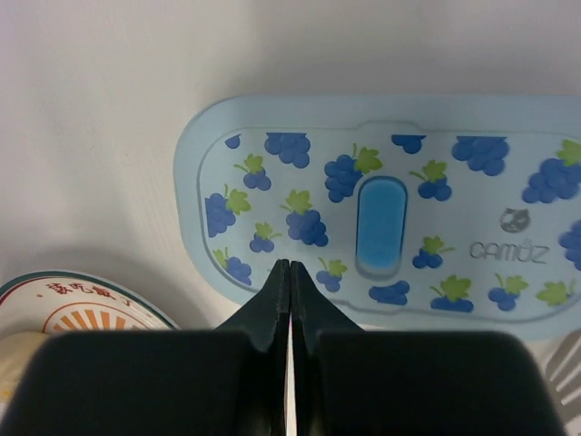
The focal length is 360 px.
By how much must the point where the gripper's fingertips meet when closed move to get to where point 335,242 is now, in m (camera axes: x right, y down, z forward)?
(0.020, -0.011, 0.006)

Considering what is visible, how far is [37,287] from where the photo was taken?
25.1cm

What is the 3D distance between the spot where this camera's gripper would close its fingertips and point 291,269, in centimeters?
1.9

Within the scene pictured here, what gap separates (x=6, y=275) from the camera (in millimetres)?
276

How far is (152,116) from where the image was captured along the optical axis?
0.668 feet

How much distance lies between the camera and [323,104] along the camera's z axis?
137mm

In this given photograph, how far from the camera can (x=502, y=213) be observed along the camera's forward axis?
13.7cm

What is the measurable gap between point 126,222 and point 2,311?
0.13 m

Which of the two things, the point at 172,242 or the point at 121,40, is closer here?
the point at 121,40

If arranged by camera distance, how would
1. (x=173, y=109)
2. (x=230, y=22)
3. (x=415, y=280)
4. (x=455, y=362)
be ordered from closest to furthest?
1. (x=455, y=362)
2. (x=415, y=280)
3. (x=230, y=22)
4. (x=173, y=109)

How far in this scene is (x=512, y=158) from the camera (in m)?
0.13

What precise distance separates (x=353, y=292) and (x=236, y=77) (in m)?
0.12

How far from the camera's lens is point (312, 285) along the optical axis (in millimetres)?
113

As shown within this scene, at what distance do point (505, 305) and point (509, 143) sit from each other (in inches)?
2.65

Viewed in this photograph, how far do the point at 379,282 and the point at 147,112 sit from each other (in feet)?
0.52

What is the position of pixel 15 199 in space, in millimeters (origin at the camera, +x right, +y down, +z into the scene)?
(-195, -16, 246)

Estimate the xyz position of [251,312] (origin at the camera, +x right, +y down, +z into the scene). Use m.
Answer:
(-0.011, 0.023, 0.090)

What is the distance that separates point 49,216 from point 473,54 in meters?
0.28

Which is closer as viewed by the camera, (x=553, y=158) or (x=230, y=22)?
(x=553, y=158)

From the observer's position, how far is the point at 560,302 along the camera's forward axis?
0.14m

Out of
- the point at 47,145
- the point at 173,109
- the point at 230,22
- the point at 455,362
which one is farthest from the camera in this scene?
the point at 47,145

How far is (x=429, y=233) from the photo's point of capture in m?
0.14

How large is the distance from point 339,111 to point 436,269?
76 mm

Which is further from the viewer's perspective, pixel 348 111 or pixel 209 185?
pixel 209 185

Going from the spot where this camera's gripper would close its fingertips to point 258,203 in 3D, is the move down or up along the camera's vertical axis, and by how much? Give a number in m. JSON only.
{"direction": "up", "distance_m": 0.027}

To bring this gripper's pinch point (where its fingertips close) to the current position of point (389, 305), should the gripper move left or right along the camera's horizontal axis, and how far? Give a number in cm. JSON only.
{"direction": "right", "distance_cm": 4.4}

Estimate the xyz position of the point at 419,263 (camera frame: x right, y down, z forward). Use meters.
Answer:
(0.053, 0.018, 0.150)
